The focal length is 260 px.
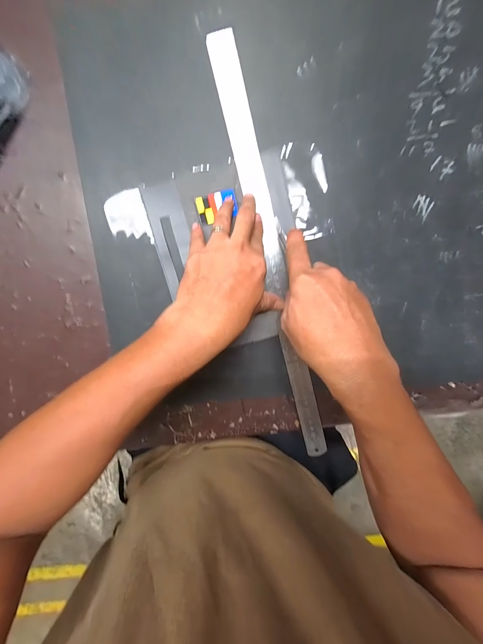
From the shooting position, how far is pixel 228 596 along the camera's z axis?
0.188 m

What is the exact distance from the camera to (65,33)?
0.284 m

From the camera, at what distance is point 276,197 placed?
1.036ft

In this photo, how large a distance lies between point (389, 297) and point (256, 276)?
0.631ft

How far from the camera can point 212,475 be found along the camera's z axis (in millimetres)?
305

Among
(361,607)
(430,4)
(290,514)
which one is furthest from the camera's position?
(430,4)

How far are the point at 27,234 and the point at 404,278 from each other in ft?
1.556

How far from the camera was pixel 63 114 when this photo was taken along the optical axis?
0.985ft

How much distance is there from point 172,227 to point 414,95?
317 mm

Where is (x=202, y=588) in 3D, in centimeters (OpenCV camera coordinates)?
(-2.7, 19.0, 18.6)

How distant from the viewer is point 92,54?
28.8 centimetres

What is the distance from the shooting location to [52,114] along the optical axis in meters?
0.300

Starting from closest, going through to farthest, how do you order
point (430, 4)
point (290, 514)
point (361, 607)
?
point (361, 607) → point (290, 514) → point (430, 4)

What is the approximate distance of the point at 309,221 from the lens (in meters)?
0.321

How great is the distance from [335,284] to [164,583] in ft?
0.892

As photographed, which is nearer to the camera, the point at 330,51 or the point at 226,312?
the point at 226,312

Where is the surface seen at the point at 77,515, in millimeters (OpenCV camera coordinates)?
(-853, 1005, 1357)

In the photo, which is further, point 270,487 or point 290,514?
point 270,487

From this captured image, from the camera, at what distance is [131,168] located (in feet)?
1.019

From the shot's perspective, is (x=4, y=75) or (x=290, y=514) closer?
(x=290, y=514)

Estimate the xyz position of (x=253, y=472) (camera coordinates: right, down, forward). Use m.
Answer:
(0.014, 0.180, 0.313)

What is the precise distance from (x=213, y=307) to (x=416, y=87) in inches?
13.58

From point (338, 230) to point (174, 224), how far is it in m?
0.203
